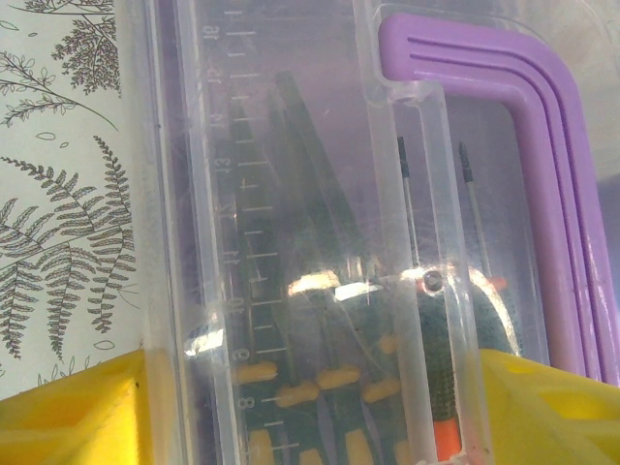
* **the surface at (78, 64) ↔ the surface at (60, 94) distance (millimetres):** 19
* **depth at the surface at (140, 221) (millimetres):** 187
* **estimated depth of the surface at (62, 184) (millimetres):** 188
* **range to the surface at (543, 378) (millimetres):** 71
